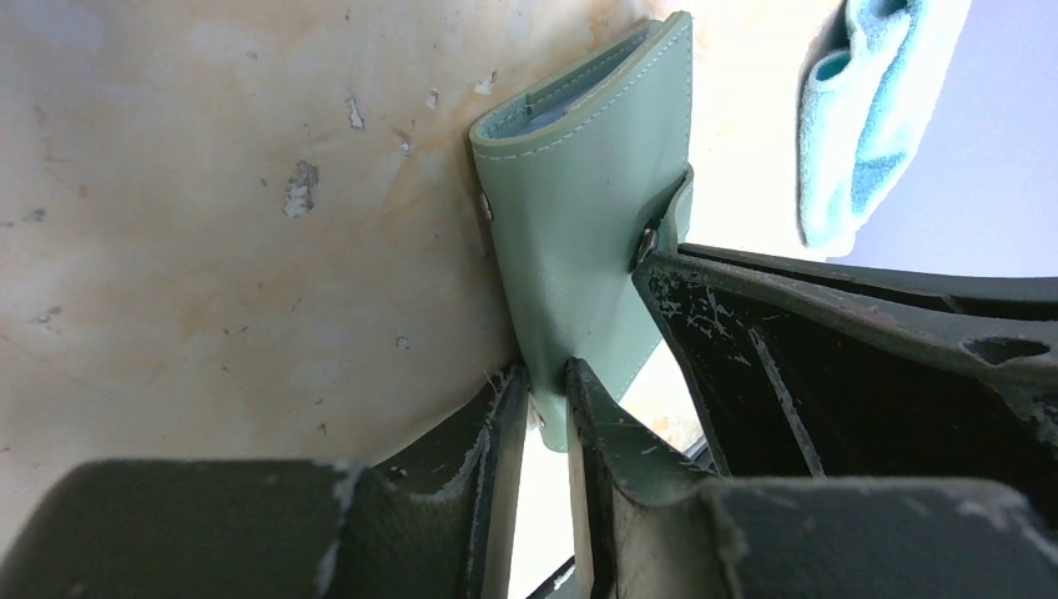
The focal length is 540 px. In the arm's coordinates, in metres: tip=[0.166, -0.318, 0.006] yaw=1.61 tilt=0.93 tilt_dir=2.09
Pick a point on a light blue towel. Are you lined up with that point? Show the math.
Light blue towel: pixel (872, 86)
Going straight down, the gripper lands at: (537, 369)
Offset right in the image ≈ 0.289 m
Offset up in the image ≈ 0.051 m
Image right, in the arm's axes = (cos(yaw), sin(yaw)) = (cos(1.61), sin(1.61)) = (-0.039, 0.999)
Image up, in the arm's axes = (-sin(yaw), cos(yaw)) = (-0.999, -0.039)
Move = offset right × image right + offset up × image up = 0.289 × (-0.039, 0.999) + 0.051 × (-0.999, -0.039) = (-0.062, 0.287) m
Target = tip + move = (0.166, -0.318) + (-0.062, 0.287) = (0.104, -0.031) m
Distance to move = √((-0.062)² + 0.287²) = 0.294 m
Lined up (within 0.02 m)? 0.294 ≥ 0.02, so no
